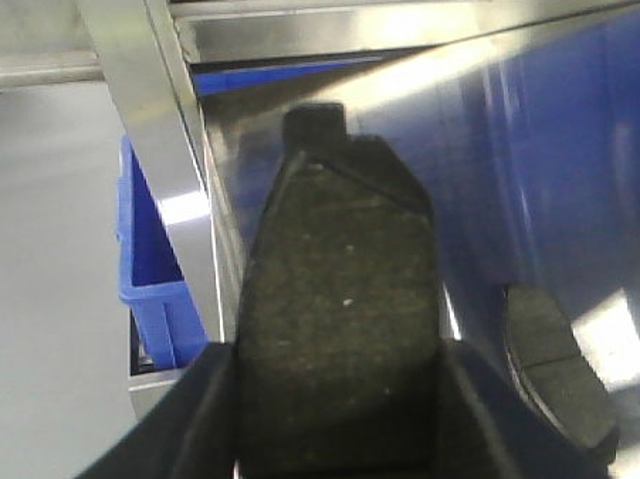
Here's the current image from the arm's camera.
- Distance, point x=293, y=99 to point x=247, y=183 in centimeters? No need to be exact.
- 11 cm
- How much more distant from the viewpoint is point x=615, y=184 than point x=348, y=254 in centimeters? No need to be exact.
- 34 cm
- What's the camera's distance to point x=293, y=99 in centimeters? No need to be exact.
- 58 cm
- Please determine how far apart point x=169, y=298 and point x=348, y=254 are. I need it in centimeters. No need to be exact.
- 75 cm
